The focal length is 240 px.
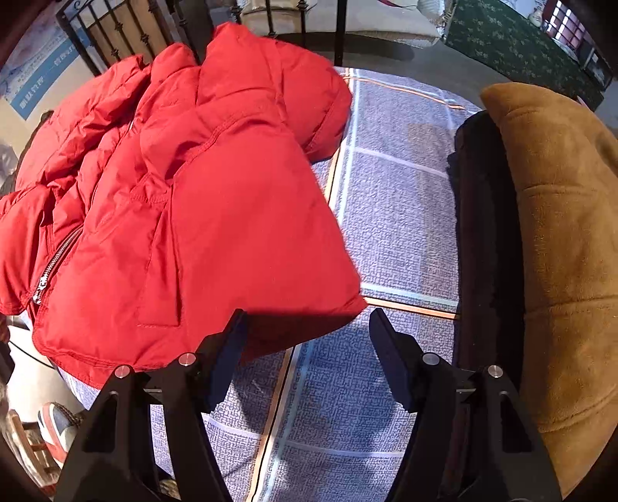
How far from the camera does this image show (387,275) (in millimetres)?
185

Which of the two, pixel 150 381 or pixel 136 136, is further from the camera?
pixel 136 136

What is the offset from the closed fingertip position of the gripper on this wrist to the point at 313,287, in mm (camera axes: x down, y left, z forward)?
(-14, -4, 11)

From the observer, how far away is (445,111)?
0.814 ft

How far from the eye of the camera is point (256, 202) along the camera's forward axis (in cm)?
14.8

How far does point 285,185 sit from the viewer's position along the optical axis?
0.491 ft

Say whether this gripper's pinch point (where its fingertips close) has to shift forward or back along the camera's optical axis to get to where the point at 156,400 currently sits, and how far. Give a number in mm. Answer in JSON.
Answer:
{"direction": "back", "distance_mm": 70}

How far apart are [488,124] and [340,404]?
279mm

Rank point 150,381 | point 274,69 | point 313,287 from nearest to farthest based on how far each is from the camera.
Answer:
point 150,381
point 313,287
point 274,69

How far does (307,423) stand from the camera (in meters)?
0.15

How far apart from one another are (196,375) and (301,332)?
0.08 m

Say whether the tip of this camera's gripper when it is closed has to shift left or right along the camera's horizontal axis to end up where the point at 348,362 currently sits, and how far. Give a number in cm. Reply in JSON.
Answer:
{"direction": "right", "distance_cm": 3.2}

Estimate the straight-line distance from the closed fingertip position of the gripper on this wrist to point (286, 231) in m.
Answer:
0.05

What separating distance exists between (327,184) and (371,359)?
157 mm

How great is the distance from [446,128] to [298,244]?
0.852 ft

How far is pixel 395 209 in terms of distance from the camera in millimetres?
205

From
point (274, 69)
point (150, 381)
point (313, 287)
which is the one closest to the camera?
point (150, 381)

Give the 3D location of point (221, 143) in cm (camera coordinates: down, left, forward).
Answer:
(-8.1, 6.4, 16.1)

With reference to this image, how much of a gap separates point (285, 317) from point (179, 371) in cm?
7.7

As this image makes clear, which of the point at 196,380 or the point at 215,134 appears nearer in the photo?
the point at 196,380

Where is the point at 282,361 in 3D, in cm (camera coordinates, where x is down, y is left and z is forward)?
(8.4, 1.8, 16.6)

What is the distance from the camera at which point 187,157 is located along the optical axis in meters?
0.18

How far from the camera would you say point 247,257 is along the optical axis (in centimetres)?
14.2

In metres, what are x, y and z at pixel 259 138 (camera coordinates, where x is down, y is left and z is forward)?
(-0.081, 0.033, 0.158)

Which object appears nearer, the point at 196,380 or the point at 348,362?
the point at 196,380

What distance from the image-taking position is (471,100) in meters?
0.85

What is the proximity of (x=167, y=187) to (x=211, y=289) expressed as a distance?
117mm
